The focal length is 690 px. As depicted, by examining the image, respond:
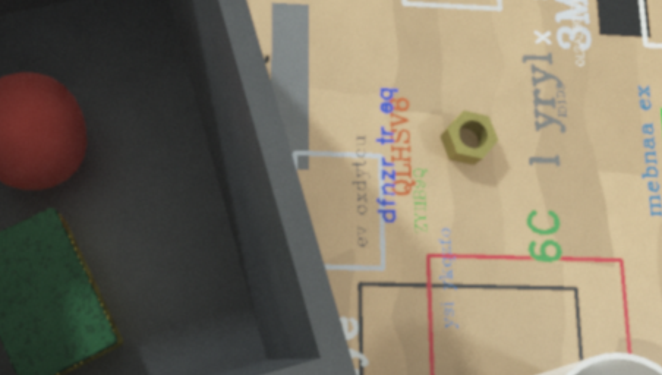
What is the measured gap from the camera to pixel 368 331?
1.536 ft

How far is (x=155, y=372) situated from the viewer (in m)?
0.433

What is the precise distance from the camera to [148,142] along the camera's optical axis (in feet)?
1.541

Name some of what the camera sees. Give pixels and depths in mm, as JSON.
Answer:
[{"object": "nut", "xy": [478, 128], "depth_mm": 509}]

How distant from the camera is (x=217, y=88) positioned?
0.342m

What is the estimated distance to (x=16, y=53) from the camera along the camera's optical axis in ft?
1.536

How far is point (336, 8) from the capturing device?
52.3 centimetres

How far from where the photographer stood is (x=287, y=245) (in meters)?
0.251

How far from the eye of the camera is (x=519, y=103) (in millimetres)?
530

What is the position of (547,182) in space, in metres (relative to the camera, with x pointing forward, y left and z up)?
(0.518, -0.154, 0.003)
